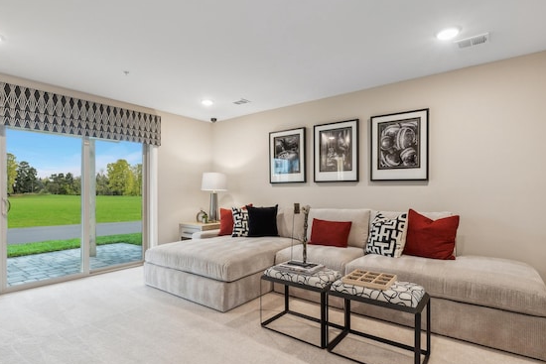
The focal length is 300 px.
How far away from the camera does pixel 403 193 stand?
358cm

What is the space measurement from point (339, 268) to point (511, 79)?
254cm

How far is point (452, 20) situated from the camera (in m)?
2.35

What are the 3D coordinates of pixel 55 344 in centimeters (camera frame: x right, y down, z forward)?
(-167, 125, 223)

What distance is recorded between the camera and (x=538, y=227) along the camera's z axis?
280 centimetres

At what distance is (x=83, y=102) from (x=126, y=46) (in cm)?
170

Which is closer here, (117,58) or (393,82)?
(117,58)

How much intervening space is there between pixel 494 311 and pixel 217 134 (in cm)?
475

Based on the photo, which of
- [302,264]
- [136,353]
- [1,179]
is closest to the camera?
[136,353]

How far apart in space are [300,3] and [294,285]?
2121 millimetres

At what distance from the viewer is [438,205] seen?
335 cm

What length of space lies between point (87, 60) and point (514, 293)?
4.24 meters

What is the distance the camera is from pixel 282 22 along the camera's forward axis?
7.79 feet

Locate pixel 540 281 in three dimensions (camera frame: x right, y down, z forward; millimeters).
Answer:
(2014, 750, 2211)

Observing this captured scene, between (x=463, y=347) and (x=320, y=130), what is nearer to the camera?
(x=463, y=347)

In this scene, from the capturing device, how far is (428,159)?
3.41 meters

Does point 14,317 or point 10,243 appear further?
point 10,243

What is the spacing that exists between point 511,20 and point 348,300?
2.51 meters

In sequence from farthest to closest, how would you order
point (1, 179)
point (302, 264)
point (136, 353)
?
1. point (1, 179)
2. point (302, 264)
3. point (136, 353)

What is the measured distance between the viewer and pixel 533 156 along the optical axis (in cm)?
285

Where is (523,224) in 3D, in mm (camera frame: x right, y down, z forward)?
(2435, 419, 2873)

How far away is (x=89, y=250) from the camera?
405 centimetres

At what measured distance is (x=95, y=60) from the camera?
9.99ft
